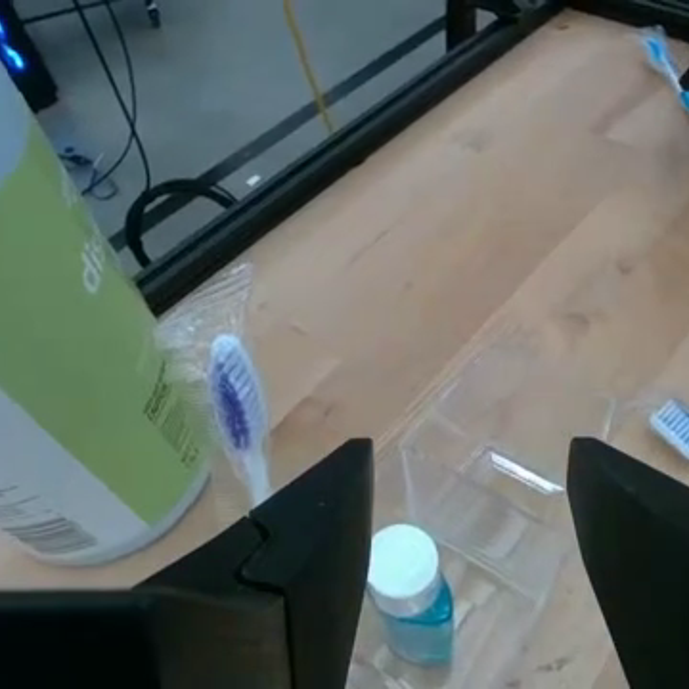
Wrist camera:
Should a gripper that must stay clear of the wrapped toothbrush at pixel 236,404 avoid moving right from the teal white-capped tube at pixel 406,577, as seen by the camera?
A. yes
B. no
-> B.
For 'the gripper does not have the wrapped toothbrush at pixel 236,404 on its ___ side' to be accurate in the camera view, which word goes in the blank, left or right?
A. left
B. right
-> B.
